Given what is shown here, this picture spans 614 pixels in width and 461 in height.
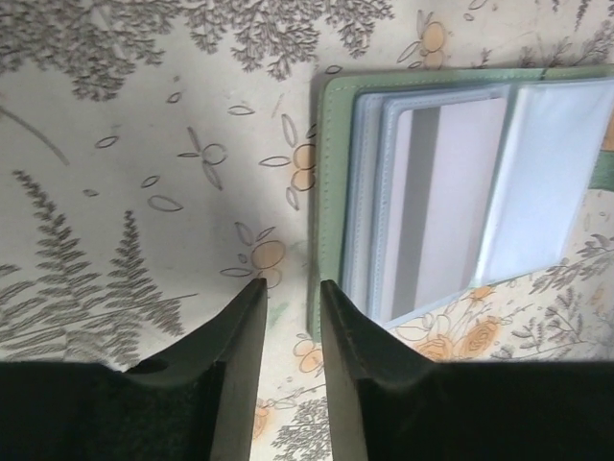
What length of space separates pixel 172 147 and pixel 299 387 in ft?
0.395

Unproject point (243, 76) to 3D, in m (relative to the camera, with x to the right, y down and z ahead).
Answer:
(-0.018, -0.044, 0.118)

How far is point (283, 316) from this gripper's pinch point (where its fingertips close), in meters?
0.019

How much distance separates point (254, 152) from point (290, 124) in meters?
0.014

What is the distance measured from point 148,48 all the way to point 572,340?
0.335 m

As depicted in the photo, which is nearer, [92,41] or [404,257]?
[92,41]

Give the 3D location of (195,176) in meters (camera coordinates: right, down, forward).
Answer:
(-0.033, -0.016, 0.123)

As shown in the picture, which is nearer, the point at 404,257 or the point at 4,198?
the point at 4,198

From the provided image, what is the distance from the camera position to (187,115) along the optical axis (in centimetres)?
11.5

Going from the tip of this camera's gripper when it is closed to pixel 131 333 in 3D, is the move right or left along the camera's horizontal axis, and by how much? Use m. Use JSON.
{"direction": "left", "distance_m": 0.053}

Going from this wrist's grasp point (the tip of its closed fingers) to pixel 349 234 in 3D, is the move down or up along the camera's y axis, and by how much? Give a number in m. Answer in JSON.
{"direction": "up", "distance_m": 0.019}

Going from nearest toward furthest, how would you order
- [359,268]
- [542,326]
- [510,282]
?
[359,268], [510,282], [542,326]

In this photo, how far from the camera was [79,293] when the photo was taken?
0.120 m

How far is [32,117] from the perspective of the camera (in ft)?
0.322

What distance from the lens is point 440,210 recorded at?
0.160 meters

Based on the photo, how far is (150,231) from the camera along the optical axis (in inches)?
4.84

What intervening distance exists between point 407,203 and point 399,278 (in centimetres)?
3.2

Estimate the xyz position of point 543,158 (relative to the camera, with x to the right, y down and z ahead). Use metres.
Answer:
(0.103, -0.031, 0.181)

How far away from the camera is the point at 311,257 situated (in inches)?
6.16

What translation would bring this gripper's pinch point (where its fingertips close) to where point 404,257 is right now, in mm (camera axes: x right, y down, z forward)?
(43, -10, 13)

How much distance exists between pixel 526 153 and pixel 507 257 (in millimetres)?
52

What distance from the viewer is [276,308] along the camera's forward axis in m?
0.158

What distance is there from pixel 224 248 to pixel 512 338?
20.8cm

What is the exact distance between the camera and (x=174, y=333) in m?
0.141

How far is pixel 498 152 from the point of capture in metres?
0.167

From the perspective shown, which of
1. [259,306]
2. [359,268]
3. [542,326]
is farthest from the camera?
[542,326]

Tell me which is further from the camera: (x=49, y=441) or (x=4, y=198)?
(x=4, y=198)
